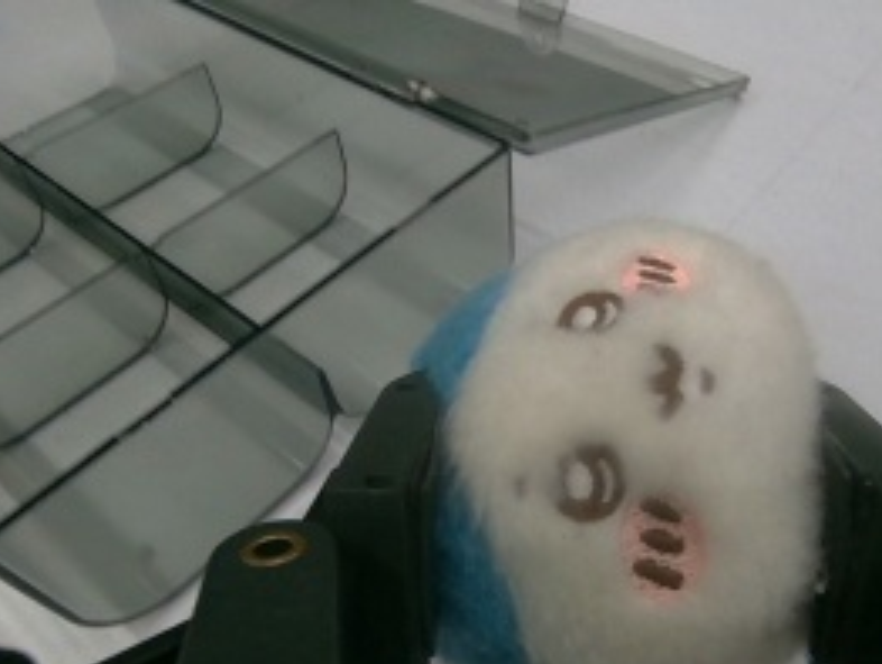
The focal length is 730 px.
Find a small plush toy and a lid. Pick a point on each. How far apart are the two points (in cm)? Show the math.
Small plush toy: pixel (614, 362), depth ≈ 8.3 cm
Lid: pixel (540, 75), depth ≈ 26.0 cm
Offset in the image plane ≈ 11.2 cm
Depth offset = 26.0 - 8.3 = 17.7 cm
Straight-line distance = √(offset in the image plane² + depth offset²) = √(11.2² + 17.7²) = 20.9 cm
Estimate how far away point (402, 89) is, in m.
0.17
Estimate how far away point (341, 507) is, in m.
0.07
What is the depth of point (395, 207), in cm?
20.6
